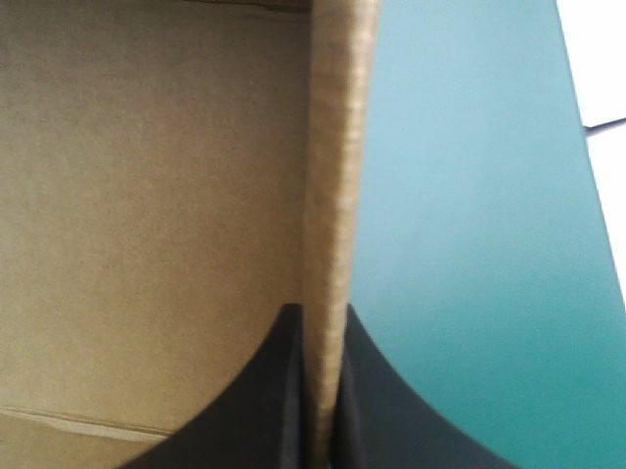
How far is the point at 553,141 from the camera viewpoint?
29.2 centimetres

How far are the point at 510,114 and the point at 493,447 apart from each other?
0.658 feet

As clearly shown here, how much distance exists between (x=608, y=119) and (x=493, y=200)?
0.090 meters

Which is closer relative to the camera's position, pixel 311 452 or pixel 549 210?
pixel 311 452

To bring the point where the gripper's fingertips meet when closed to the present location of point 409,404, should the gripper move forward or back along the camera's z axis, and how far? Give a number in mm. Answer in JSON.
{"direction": "back", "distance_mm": 46}

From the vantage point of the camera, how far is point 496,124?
287mm

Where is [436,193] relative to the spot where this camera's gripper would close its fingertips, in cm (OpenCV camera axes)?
(7.2, -4.3, 16.2)

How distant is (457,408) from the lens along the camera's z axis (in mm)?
292

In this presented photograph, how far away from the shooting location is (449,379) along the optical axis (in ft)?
0.953

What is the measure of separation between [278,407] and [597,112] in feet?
0.992

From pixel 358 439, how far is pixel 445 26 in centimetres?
26.4

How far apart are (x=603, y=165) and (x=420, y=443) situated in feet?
0.970

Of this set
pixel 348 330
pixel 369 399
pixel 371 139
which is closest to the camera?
pixel 369 399

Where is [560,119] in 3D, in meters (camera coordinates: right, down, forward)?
(0.149, -0.055, 0.292)

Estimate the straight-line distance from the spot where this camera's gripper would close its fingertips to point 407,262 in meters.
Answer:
0.171

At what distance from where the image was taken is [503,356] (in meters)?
0.295

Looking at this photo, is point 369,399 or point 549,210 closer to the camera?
point 369,399

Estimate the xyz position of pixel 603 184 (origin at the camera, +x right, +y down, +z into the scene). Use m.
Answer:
(0.181, -0.017, 0.303)

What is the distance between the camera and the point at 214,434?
0.218 ft

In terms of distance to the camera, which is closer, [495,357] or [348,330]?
[348,330]

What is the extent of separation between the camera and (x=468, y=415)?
29.3 centimetres

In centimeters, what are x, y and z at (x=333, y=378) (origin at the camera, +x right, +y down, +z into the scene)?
(0.4, 3.1, 9.0)

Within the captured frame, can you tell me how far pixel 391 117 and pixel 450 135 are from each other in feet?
0.120

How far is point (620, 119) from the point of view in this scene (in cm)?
30.2

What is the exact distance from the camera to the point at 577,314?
30.1 centimetres

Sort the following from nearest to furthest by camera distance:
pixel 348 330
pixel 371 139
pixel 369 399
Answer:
pixel 369 399
pixel 348 330
pixel 371 139

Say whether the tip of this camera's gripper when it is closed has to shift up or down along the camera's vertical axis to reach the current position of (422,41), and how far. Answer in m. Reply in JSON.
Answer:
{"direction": "up", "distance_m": 0.130}
